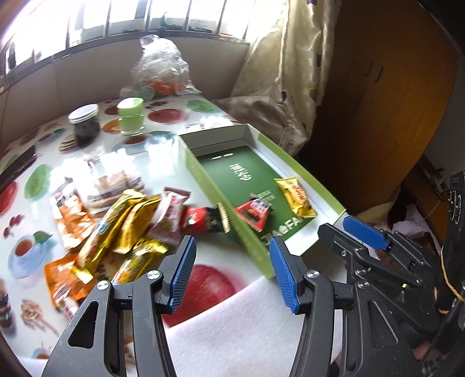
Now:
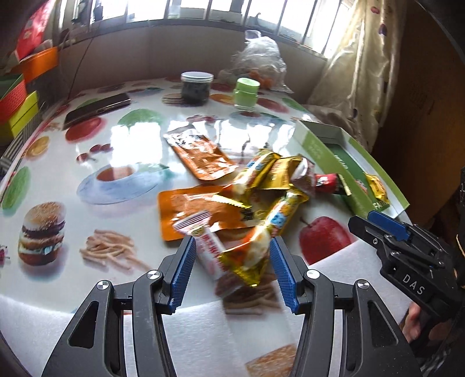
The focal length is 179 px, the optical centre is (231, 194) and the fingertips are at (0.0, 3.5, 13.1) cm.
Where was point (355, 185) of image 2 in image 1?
[241, 213]
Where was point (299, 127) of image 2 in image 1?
[179, 144]
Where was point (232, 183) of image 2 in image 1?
[79, 254]
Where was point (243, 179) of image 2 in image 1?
[86, 248]
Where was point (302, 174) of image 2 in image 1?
[160, 218]
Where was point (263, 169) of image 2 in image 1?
[113, 226]
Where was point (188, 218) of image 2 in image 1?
[59, 290]
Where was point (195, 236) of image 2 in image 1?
[62, 307]
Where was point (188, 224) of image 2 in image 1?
[59, 296]
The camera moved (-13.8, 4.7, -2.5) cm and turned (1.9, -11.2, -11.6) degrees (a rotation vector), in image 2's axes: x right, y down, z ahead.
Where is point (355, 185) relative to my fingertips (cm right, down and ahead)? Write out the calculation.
Same point in image 1: (241, 213)
Lens distortion: too large to triangulate
Estimated depth: about 20.5 cm
Right of the camera: about 17.4 cm
Down from the camera: about -1.3 cm
Offset = (right, down, depth) - fingertips = (17.4, -1.3, 20.5) - (0.0, 3.5, 13.1) = (17.4, -4.8, 7.4) cm
Between the fingers? no
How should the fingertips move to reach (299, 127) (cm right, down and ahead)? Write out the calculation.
Same point in image 1: (179, 144)
Lens distortion: too large to triangulate
Estimated depth: about 29.9 cm
Right of the camera: about 12.8 cm
Down from the camera: about -12.5 cm
Offset = (right, down, depth) - fingertips = (12.8, -12.5, 29.9) - (0.0, 3.5, 13.1) = (12.8, -16.0, 16.8) cm
Between the fingers? no
